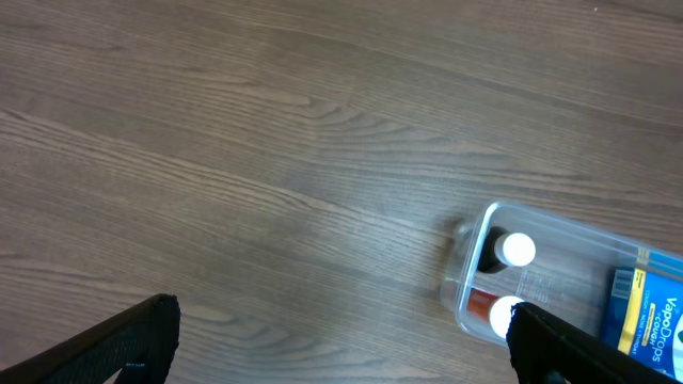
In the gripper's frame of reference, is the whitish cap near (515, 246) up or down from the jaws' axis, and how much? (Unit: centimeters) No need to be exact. down: 11 centimeters
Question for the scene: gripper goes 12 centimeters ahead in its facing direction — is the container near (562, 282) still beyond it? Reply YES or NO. YES
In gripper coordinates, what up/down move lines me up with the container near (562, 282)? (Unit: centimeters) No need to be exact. down: 21 centimeters
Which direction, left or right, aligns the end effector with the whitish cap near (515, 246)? right
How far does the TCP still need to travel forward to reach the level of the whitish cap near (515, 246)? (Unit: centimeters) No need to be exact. 19 centimeters
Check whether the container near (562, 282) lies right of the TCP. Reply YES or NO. YES
